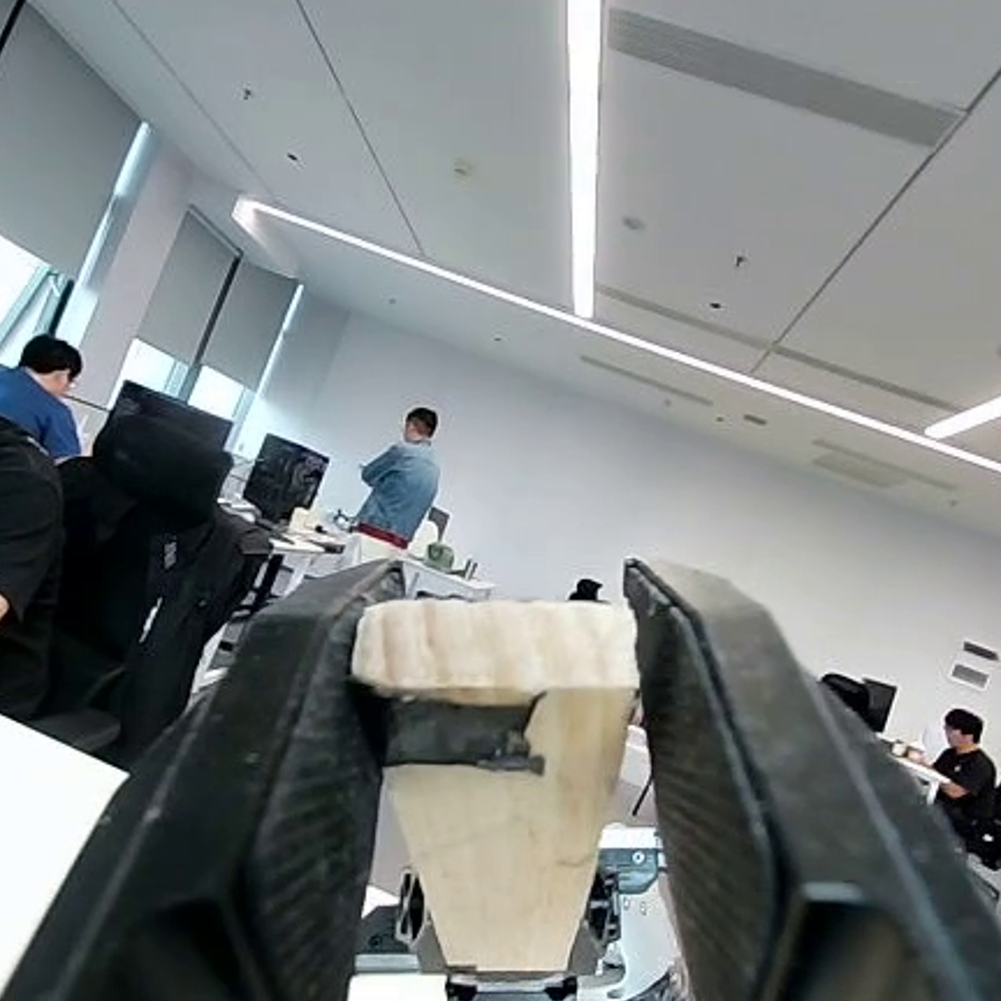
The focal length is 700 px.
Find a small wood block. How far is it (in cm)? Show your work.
Location: (501, 842)
Edges: (388, 786), (612, 786)
Span in the image = 612 - 388 = 224 px
Physical span ≈ 2.9 cm
Depth = focal length × physical span / span in the image = 700 × 2.9 / 224 = 9.1 cm
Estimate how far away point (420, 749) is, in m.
0.08
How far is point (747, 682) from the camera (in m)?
0.07
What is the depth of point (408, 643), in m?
0.08
